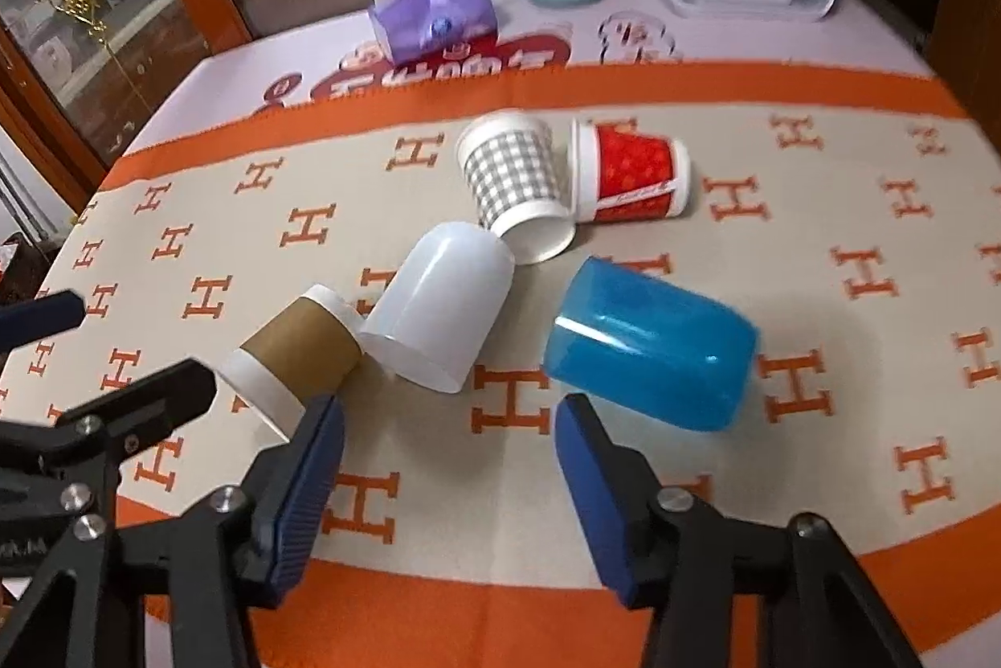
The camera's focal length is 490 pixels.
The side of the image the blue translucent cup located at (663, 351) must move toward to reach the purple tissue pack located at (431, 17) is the left.
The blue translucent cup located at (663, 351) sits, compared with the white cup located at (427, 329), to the right in the photo.
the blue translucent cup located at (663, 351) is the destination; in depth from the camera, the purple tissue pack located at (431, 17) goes closer
